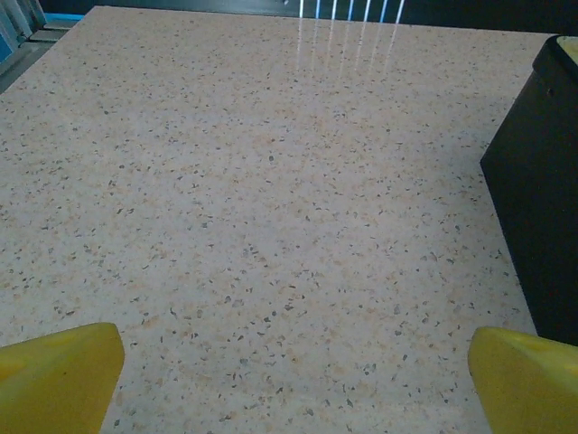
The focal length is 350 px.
Q1. please estimate depth for pixel [329, 108]
A: 175 mm
B: 284 mm
A1. B

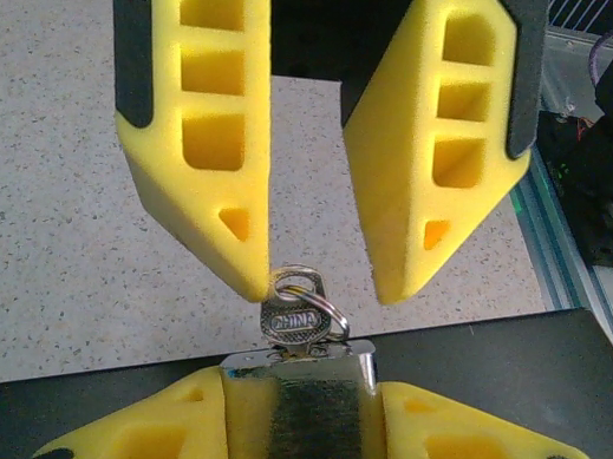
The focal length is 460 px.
Q2. please estimate depth for pixel [82, 432]
A: 67 mm
B: 140 mm
A2. A

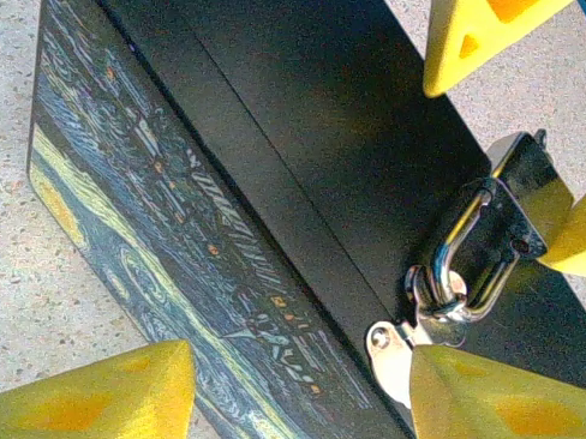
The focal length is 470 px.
Q3. please estimate depth for pixel [550, 24]
A: 537 mm
B: 808 mm
C: 1214 mm
A3. A

